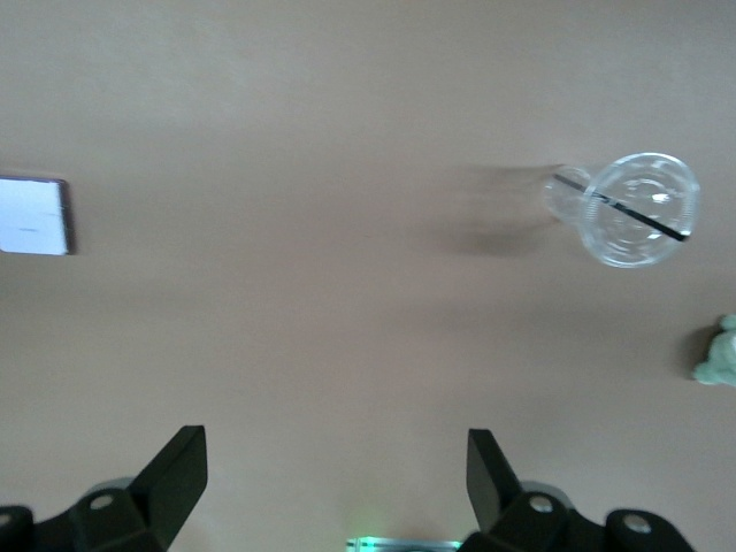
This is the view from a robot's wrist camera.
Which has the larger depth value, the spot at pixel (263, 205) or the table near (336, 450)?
The table near (336, 450), by depth.
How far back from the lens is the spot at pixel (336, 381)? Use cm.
It's about 58.5 centimetres away.
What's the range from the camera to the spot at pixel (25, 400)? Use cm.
Looks like 59.3 centimetres.
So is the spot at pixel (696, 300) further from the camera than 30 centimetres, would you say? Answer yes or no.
Yes.
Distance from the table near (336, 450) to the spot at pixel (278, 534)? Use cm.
Approximately 17.9 centimetres.
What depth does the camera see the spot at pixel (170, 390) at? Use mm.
Estimated at 588 millimetres.
